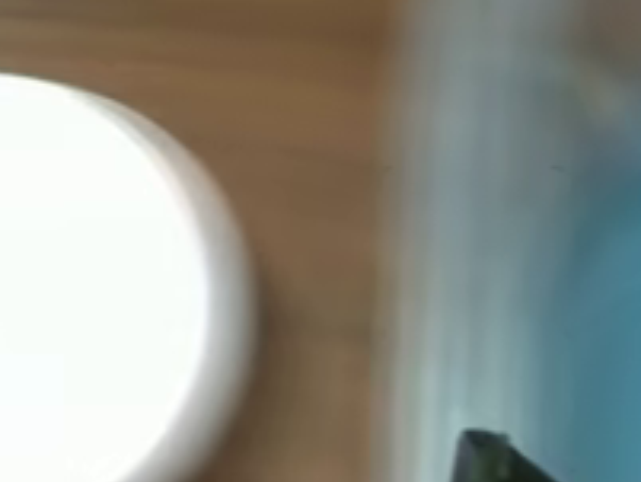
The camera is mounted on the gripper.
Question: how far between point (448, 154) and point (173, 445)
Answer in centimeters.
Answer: 12.5 cm

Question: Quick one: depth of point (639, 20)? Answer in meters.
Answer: 0.359 m

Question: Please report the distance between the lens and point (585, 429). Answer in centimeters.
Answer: 28.7 cm

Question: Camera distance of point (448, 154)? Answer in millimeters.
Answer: 338 mm

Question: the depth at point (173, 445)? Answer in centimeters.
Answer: 29.8 cm

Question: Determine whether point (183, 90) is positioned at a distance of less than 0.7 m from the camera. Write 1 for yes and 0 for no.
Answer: 1

